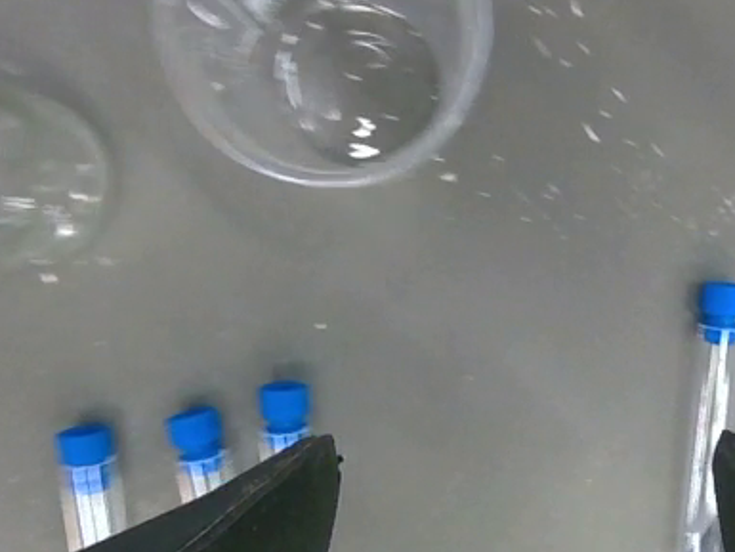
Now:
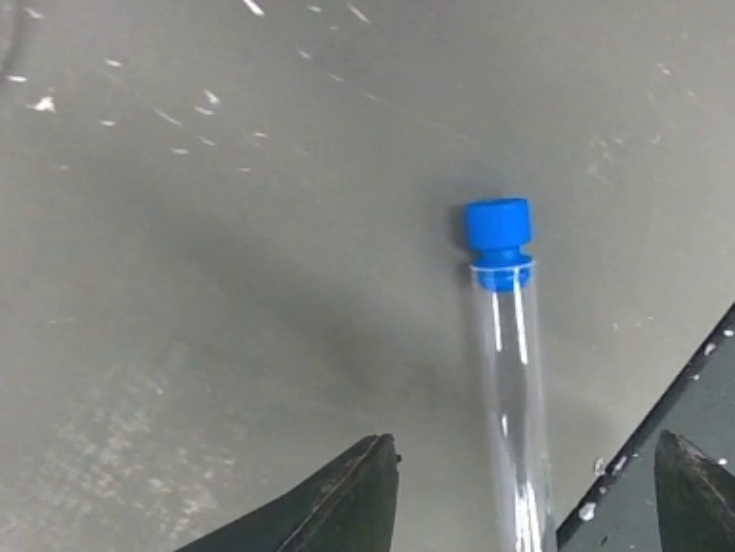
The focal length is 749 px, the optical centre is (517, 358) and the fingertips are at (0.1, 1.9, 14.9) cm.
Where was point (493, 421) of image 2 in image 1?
[693, 439]
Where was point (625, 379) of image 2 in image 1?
out of view
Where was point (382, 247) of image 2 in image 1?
[642, 303]
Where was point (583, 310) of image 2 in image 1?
out of view
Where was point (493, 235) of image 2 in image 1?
[719, 306]
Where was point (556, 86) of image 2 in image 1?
out of view
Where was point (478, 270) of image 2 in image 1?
[705, 327]
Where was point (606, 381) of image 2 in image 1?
out of view
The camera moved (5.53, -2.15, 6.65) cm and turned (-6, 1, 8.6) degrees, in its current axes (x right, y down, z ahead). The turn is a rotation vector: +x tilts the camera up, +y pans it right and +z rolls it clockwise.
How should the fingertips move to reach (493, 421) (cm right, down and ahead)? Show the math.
Match in image 1: (693, 439)
Lens distortion: small
With the camera's turn undone = (693, 439) rotated by (6, -1, -8.6) degrees = (683, 334)
Parallax in x = 683 - 493 = 190 px
Pixels from centre = 683 - 517 = 166 px
Depth = (focal length * move right - pixels from centre * move ahead) / parallax = (749 * 5.53 - 166 * 6.65) / 190 = (4141.97 - 1103.9) / 190 = 3038.07 / 190 = 16.0 cm
Right of the camera = (x - centre x) * depth / focal length = (493 - 517) * 16.0 / 749 = -0.5 cm
Down from the camera = (y - centre y) * depth / focal length = (421 - 358) * 16.0 / 749 = 1.3 cm
Offset = (right, down, depth) - fingertips = (-0.5, 1.3, 16.0) - (0.1, 1.9, 14.9) = (-0.6, -0.6, 1.1) cm
Between the fingers? maybe
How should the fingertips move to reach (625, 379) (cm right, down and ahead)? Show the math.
Match in image 1: out of view, so can't triangulate
Depth by eye ≈ 16.7 cm
Right of the camera = (x - centre x) * depth / focal length = (625 - 517) * 16.7 / 749 = 2.4 cm
Down from the camera = (y - centre y) * depth / focal length = (379 - 358) * 16.7 / 749 = 0.5 cm
Offset = (right, down, depth) - fingertips = (2.4, 0.5, 16.7) - (0.1, 1.9, 14.9) = (2.3, -1.4, 1.8) cm
Between the fingers? no
